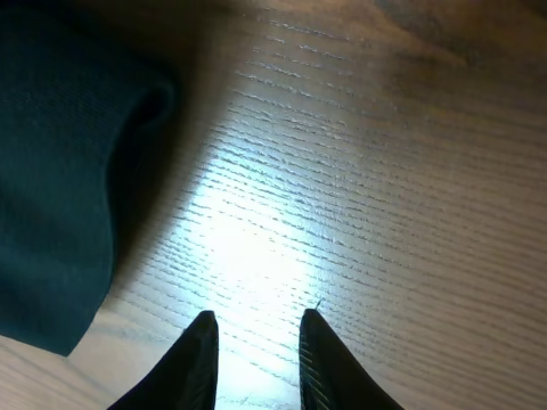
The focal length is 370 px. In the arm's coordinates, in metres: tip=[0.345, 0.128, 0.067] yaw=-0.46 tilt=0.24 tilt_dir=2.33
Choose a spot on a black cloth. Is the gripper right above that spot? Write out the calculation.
Black cloth: at (29, 96)
Where the gripper would land: (299, 222)
Offset right in the image ≈ -0.108 m
Offset up in the image ≈ 0.055 m
Image right, in the arm's axes = (cos(yaw), sin(yaw)) = (cos(-0.46), sin(-0.46)) = (0.896, -0.444)
Image up, in the arm's axes = (-sin(yaw), cos(yaw)) = (0.444, 0.896)
Move = offset right × image right + offset up × image up = -0.108 × (0.896, -0.444) + 0.055 × (0.444, 0.896) = (-0.072, 0.097) m
Target = tip + move = (0.345, 0.128) + (-0.072, 0.097) = (0.273, 0.225) m
Distance to move = √((-0.072)² + 0.097²) = 0.121 m
Lined up (within 0.02 m)? 0.121 ≥ 0.02, so no
